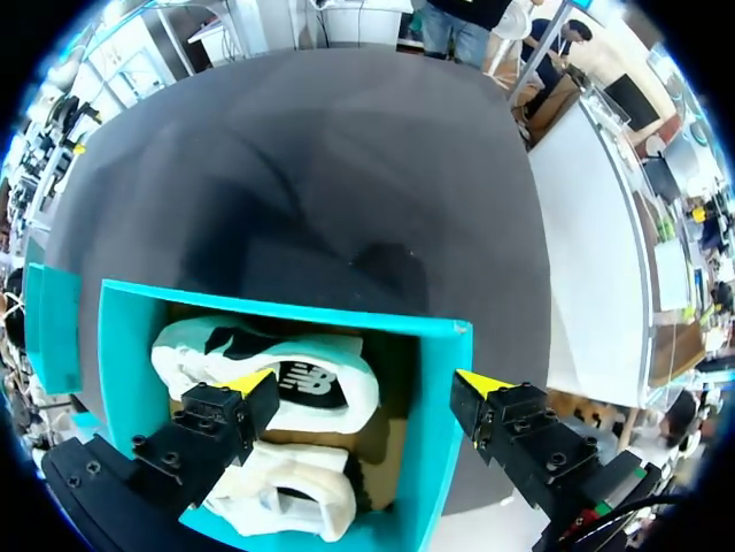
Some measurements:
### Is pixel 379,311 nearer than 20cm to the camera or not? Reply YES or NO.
NO

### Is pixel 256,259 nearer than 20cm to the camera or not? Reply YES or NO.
NO

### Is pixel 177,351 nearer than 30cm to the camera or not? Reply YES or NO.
YES

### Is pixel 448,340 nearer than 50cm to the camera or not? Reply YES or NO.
YES

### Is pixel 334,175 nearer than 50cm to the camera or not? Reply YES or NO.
YES

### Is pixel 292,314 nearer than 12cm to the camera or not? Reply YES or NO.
NO

